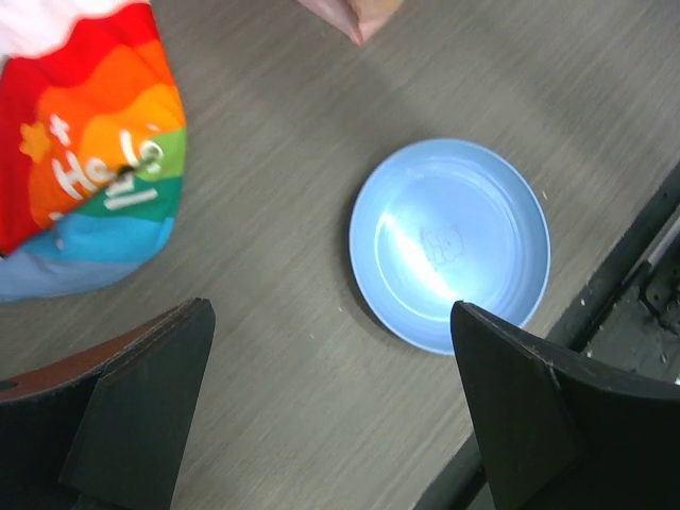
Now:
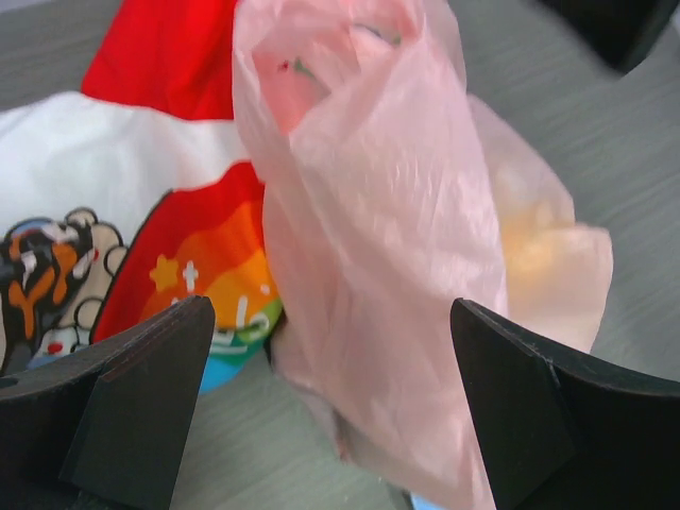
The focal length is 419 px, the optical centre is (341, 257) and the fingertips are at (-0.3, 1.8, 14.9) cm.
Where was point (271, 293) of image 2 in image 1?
[161, 129]
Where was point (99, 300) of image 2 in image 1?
out of view
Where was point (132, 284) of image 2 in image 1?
[10, 170]
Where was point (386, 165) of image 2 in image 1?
out of view
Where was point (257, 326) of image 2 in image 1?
[152, 158]
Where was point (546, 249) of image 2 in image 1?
out of view
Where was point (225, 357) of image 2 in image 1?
[136, 208]
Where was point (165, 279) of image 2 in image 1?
[38, 147]
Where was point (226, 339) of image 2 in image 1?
[127, 185]
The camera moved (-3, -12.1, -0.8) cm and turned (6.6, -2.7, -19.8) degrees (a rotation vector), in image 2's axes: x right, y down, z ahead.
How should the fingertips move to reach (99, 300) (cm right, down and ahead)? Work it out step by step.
In image 1: out of view, so can't triangulate
Depth by eye ≈ 31.4 cm
Right of the camera ≈ -18.3 cm
Down from the camera ≈ 3.3 cm
From the fingertips = (right, down, depth) - fingertips = (-18.3, 3.3, 31.4) - (-0.3, 1.8, 14.9) = (-18.0, 1.5, 16.5) cm
Would closing now pinch that exact spot? no
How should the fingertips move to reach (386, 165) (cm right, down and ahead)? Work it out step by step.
In image 1: out of view, so can't triangulate
Depth by eye ≈ 18.1 cm
Right of the camera = (x - centre x) × depth / focal length = (386 - 341) × 18.1 / 419 = 1.9 cm
Down from the camera = (y - centre y) × depth / focal length = (165 - 257) × 18.1 / 419 = -4.0 cm
From the fingertips = (right, down, depth) - fingertips = (1.9, -4.0, 18.1) - (-0.3, 1.8, 14.9) = (2.2, -5.8, 3.2) cm
Would closing now pinch that exact spot? no
